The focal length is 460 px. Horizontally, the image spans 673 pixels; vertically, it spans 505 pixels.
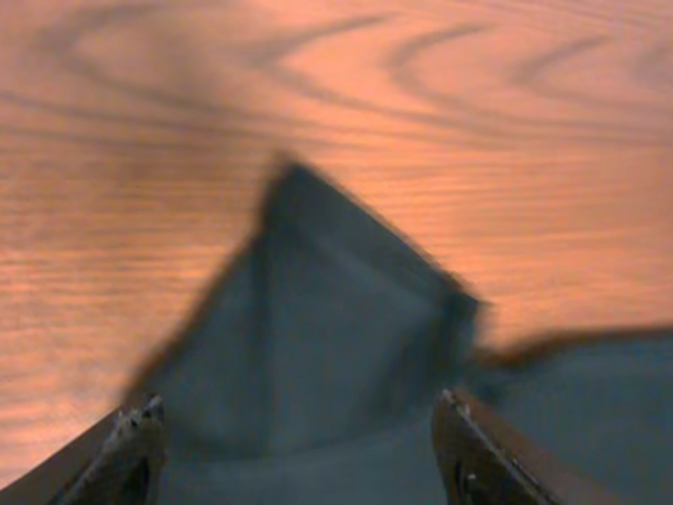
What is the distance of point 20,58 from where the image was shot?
0.218 metres

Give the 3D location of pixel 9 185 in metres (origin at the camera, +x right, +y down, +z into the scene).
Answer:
(-0.157, -0.032, 0.206)

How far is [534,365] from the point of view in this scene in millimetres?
296

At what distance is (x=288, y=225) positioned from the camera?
9.91 inches

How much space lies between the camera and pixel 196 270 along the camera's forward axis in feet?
0.758

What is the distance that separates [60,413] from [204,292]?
8.5 centimetres

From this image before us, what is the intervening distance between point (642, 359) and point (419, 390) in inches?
7.00

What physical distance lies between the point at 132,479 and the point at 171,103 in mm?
212

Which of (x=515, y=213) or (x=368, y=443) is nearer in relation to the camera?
(x=368, y=443)

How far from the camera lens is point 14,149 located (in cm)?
21.0

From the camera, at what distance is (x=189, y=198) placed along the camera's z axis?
23.6 centimetres

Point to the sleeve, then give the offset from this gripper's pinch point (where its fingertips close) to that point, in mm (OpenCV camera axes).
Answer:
[327, 323], offset (3, 5, 154)

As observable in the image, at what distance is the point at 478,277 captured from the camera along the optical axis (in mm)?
294

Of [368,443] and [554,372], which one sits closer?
[368,443]

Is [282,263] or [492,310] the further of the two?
[492,310]

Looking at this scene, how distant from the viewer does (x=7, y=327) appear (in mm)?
195

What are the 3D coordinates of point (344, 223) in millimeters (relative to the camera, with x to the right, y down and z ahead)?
(4, -16, 264)

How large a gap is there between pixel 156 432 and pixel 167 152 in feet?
0.590
